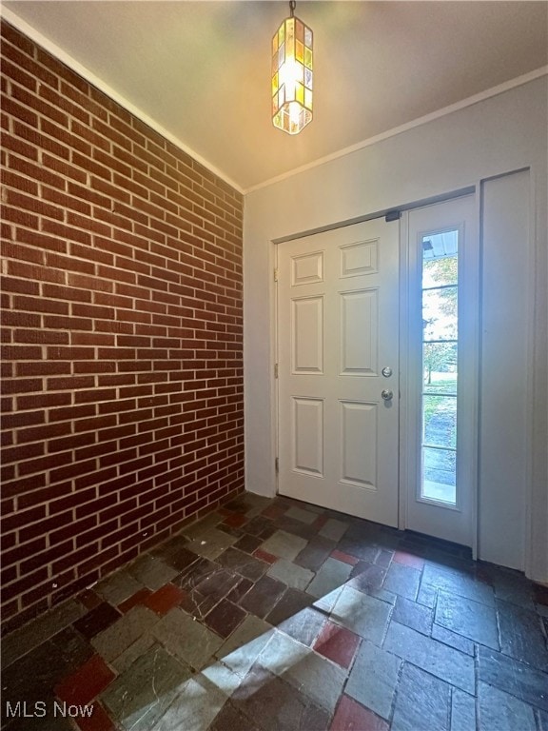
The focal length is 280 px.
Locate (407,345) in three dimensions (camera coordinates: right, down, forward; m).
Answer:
(0.85, -0.13, 1.79)

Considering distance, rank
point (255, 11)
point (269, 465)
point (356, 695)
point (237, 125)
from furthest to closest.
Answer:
point (269, 465), point (237, 125), point (255, 11), point (356, 695)

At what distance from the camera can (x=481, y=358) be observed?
60.9 inches

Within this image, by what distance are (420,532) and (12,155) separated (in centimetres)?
283

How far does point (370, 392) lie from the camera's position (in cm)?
193

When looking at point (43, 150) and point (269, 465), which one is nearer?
point (43, 150)

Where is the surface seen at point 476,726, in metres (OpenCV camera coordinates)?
(0.62, 1.11, 0.86)

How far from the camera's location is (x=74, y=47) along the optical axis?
1267mm

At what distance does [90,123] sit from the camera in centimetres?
139

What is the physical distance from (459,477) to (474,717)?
1005 mm

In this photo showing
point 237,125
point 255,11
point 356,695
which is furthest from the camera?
point 237,125

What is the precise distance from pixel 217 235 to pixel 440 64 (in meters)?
1.53

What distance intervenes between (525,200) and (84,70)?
2291 mm

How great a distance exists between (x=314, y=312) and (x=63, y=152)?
5.40ft

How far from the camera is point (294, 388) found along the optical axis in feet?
7.40

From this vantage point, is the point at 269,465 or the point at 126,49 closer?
the point at 126,49

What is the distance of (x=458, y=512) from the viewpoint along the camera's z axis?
166 cm

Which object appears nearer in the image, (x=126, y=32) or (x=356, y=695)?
(x=356, y=695)

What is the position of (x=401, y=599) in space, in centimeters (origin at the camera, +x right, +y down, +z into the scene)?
(59, 109, 131)

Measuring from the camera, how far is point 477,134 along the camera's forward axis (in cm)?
151

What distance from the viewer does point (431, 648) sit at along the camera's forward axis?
3.55 ft

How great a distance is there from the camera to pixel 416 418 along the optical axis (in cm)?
178

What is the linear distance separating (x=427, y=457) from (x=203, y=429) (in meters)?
1.51
